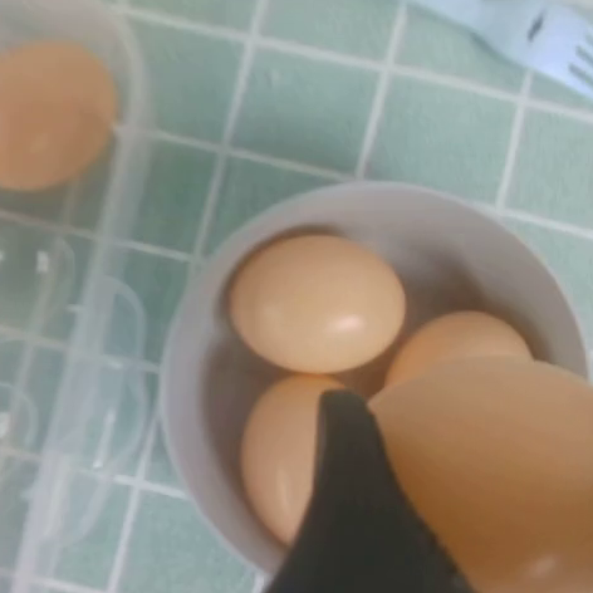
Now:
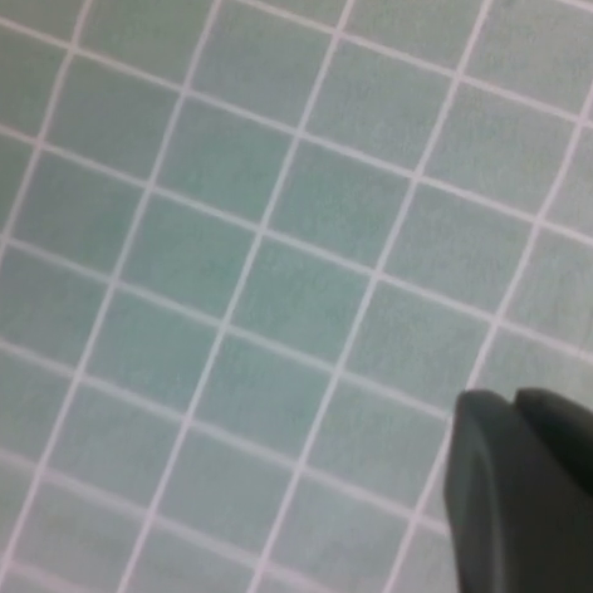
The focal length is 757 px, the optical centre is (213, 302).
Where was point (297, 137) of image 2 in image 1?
out of view
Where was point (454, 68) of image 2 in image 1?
out of view
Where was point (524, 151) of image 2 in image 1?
out of view
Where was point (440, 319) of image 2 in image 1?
out of view
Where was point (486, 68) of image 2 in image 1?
out of view
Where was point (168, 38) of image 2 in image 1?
out of view
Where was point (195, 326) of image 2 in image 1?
out of view
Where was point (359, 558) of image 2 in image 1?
out of view
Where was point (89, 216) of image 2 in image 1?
out of view
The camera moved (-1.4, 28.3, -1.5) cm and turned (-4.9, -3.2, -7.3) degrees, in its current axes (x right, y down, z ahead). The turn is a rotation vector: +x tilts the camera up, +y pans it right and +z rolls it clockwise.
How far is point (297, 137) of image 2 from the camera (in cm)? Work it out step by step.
In image 1: out of view, so can't triangulate
Estimated depth ≈ 29.6 cm
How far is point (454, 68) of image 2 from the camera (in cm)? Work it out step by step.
In image 1: out of view, so can't triangulate
Estimated depth ≈ 28.9 cm
